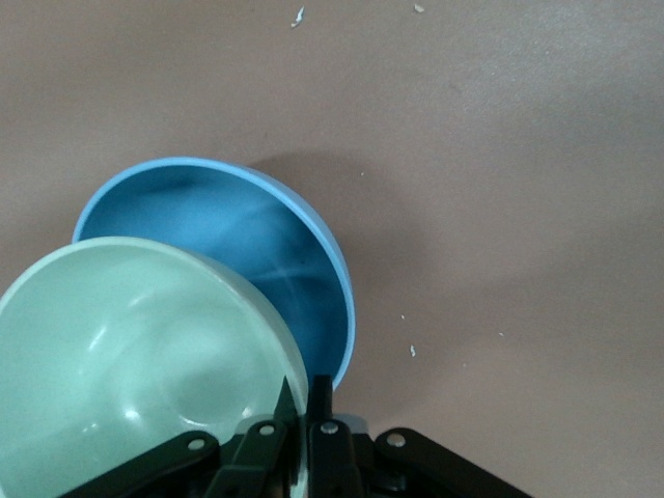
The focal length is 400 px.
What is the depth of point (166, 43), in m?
0.21
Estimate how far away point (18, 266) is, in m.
0.25
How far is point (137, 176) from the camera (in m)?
0.17
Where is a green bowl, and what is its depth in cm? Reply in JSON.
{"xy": [137, 342], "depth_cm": 18.2}
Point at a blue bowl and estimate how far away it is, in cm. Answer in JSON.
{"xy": [229, 213], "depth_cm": 20.6}
